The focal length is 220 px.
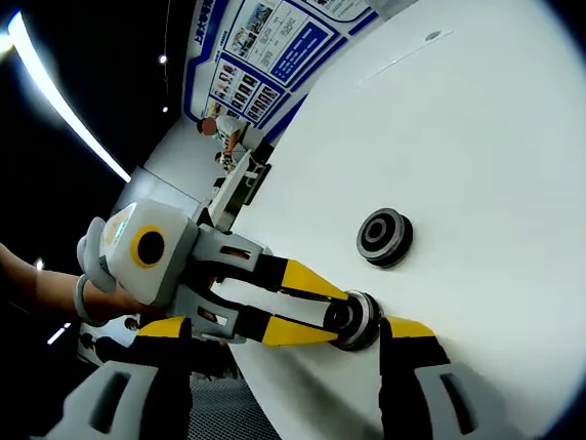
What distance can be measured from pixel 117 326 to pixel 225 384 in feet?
13.996

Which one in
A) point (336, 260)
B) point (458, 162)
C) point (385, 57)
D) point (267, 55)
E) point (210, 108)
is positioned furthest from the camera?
point (210, 108)

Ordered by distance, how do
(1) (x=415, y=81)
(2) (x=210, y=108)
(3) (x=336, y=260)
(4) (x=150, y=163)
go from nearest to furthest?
(3) (x=336, y=260) < (1) (x=415, y=81) < (2) (x=210, y=108) < (4) (x=150, y=163)

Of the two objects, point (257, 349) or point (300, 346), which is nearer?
point (300, 346)

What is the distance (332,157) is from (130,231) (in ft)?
0.973

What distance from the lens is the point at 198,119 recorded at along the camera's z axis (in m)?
3.927

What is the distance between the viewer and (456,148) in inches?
5.28

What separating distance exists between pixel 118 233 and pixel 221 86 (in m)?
3.537

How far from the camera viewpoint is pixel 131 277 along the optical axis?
11.1cm

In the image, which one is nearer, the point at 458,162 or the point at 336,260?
the point at 458,162

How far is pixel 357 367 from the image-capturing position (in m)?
0.118

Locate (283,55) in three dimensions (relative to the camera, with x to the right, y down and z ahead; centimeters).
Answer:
(-9.5, -189.4, 198.7)

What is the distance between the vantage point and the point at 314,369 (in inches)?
5.72

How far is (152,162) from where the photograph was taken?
12.561 feet

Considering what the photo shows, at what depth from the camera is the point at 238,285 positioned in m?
0.391

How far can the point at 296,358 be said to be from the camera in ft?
0.552

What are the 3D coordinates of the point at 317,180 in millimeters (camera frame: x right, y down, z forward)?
(38, -63, 336)

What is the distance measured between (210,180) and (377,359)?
15.142 ft

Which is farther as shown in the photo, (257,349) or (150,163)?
(150,163)

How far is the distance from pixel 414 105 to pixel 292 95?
9.298 feet

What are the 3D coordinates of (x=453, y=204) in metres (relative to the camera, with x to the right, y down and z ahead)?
(0.112, -0.010, 0.121)

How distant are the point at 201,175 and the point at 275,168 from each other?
4096 mm

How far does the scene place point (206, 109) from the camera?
11.437ft
